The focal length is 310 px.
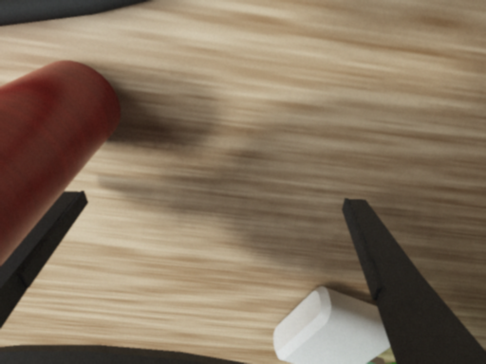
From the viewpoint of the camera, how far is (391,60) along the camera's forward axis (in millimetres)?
81

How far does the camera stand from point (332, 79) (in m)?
0.084

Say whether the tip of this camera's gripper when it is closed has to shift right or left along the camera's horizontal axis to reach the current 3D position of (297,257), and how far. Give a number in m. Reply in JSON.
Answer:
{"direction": "right", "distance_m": 0.030}

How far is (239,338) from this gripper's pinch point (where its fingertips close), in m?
0.094

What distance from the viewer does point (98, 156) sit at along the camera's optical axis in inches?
3.86

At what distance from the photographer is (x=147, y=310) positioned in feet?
0.469

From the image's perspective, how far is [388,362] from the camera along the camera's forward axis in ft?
0.546

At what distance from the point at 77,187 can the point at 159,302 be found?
0.213ft

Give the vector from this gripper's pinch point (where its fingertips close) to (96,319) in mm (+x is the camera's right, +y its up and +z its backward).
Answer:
(-60, -60, -54)

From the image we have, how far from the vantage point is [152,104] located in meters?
0.089

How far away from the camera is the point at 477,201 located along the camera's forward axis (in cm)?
10.6

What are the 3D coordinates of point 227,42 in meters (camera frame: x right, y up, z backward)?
(-0.004, 0.035, -0.079)

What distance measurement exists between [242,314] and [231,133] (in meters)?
0.091

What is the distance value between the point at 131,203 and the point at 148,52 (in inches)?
2.02

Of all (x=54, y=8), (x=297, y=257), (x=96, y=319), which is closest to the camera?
(x=54, y=8)

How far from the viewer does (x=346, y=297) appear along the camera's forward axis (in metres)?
0.129

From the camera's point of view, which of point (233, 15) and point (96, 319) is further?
point (96, 319)

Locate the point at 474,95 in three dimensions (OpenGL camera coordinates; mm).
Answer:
(64, 24, -86)

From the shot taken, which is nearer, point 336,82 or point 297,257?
point 336,82

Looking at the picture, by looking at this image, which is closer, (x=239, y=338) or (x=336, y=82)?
(x=336, y=82)

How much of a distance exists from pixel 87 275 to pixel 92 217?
0.033 metres

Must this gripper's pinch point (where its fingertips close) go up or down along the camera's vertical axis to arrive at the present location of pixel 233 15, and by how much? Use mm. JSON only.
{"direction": "up", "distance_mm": 46}

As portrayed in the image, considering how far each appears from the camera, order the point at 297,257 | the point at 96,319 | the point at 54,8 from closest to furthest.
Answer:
the point at 54,8, the point at 297,257, the point at 96,319

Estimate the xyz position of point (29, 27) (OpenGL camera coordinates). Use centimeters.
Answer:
(-5.3, 3.9, -7.8)

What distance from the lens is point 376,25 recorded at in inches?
3.02

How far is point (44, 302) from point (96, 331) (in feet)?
0.095

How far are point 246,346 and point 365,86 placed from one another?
0.136 meters
